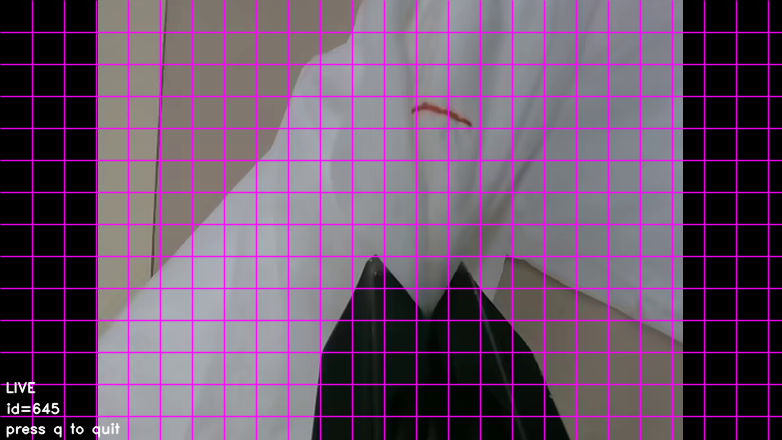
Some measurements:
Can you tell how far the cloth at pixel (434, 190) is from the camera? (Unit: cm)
7.3 cm
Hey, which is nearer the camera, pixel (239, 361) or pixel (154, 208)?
pixel (239, 361)
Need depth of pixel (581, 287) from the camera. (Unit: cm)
18.8 cm
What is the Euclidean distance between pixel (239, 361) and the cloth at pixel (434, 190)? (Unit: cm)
9.5 cm
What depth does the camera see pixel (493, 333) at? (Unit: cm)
6.8 cm
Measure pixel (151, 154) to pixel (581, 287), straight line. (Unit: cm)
24.6 cm
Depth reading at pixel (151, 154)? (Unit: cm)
26.9 cm
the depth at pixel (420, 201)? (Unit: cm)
7.1 cm
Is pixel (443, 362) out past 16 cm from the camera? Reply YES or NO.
NO
